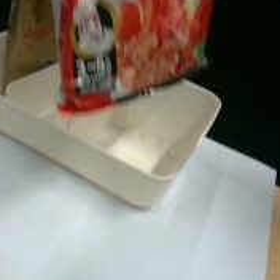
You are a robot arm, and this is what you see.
Prompt: Depth reading at the brown packet located at column 28, row 22?
Response: It's 0.35 metres away.

Prompt: Who's closer to the camera, the point at column 261, row 125 or the point at column 108, row 253?
Response: The point at column 108, row 253 is nearer.

Prompt: Distance from camera: which is greater, the point at column 3, row 204 or the point at column 16, row 77?
Response: The point at column 16, row 77 is farther.

Prompt: If you measured straight from the point at column 229, row 154 to the brown packet located at column 28, row 22 with a ruler, what would you get?
Response: roughly 0.31 metres

Prompt: What depth would a depth sensor at the camera report for the point at column 214, row 231?
Response: Its depth is about 0.36 metres.

Prompt: Give the depth of the point at column 229, row 154 relative to the camera.
Response: Its depth is about 0.50 metres.

